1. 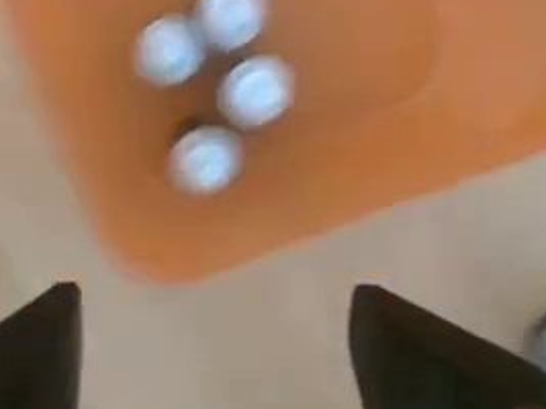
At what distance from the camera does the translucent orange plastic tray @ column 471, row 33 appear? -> 22.7 cm.
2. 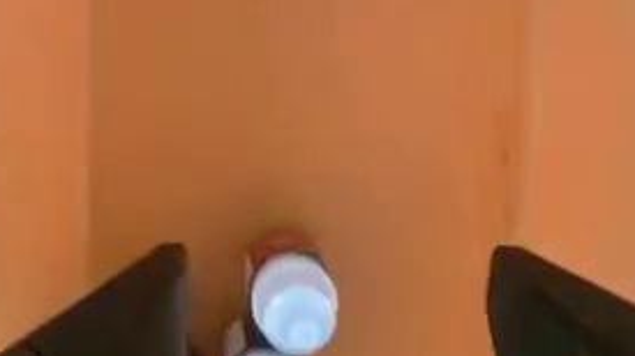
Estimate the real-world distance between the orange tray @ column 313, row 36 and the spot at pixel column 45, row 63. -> 6.4 cm.
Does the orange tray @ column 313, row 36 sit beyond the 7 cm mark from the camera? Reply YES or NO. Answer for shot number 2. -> YES.
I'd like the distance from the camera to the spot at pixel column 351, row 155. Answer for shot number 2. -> 18.5 cm.
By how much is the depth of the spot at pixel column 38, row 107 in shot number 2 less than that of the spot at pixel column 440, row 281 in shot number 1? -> 7.4 cm.
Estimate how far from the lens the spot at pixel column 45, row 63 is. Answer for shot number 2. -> 17.1 cm.
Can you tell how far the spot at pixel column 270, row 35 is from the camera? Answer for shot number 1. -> 21.5 cm.
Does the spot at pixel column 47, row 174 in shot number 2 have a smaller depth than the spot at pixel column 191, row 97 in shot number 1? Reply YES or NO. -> YES.
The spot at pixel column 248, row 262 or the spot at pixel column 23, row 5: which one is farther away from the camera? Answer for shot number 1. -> The spot at pixel column 248, row 262.
